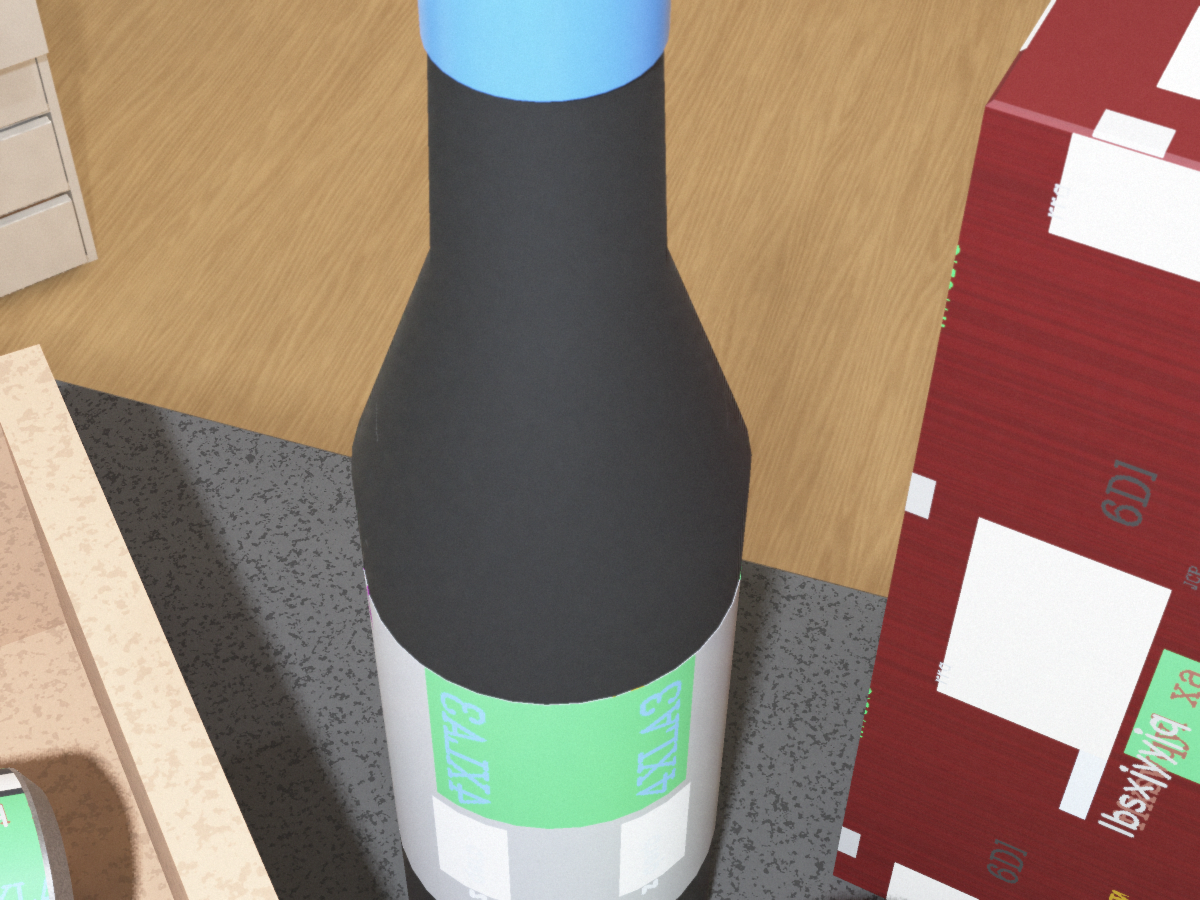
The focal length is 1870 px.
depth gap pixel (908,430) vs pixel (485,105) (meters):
1.528
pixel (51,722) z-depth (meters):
0.409
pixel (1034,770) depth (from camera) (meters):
0.331
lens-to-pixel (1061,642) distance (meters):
0.305
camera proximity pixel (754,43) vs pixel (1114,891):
pixel (1114,891)
